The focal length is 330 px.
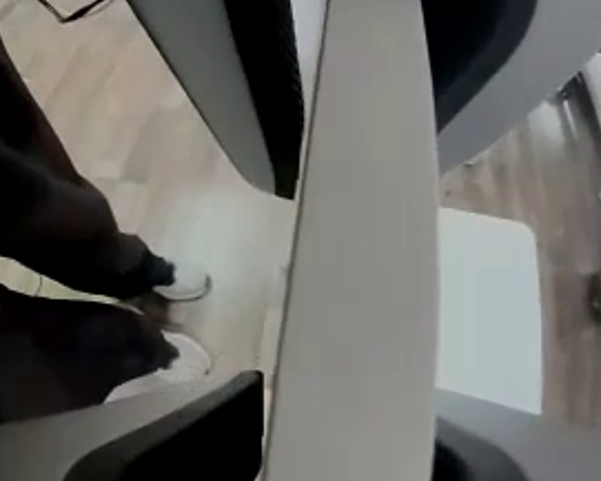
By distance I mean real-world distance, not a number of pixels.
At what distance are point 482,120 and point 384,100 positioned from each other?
0.05 metres

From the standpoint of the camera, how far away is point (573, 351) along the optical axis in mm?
928

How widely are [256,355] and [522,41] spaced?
99.0 cm

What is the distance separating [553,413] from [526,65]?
4.074 ft

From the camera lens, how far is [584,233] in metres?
1.04

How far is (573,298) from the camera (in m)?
0.98

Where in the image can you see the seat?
(489,304)

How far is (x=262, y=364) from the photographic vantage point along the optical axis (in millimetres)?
952

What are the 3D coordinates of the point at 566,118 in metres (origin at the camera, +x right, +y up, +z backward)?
(1.182, 0.512, -1.183)

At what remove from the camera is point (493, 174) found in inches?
41.73

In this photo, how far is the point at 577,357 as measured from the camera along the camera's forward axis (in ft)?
3.03

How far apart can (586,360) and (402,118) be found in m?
1.36

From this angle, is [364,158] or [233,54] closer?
[364,158]

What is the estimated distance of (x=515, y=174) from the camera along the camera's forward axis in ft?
3.51

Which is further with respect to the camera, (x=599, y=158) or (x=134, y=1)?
(x=599, y=158)

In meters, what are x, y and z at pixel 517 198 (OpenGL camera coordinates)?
(0.763, 0.134, -1.046)

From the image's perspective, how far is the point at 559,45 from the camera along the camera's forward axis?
2.49 inches

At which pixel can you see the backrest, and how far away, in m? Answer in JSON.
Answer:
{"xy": [367, 182], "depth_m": 0.054}

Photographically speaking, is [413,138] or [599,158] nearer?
[413,138]
